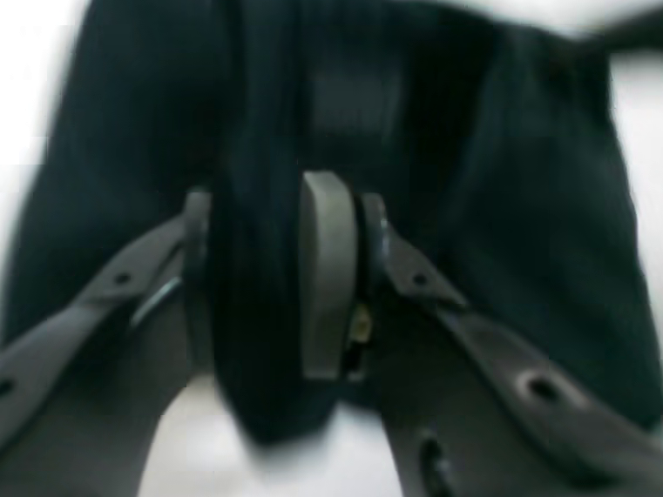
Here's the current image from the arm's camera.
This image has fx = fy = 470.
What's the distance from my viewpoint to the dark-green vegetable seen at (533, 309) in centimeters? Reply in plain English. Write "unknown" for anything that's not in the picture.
unknown

What is the true 3D distance from the black cloth seen at (322, 132) to the point at (351, 127) in centimeters? Reply in plain English. Write "unknown" for anything that's not in the picture.
The distance of the black cloth seen at (322, 132) from the point at (351, 127) is about 1.1 centimetres.

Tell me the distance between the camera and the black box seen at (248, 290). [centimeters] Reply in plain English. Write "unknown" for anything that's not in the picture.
unknown

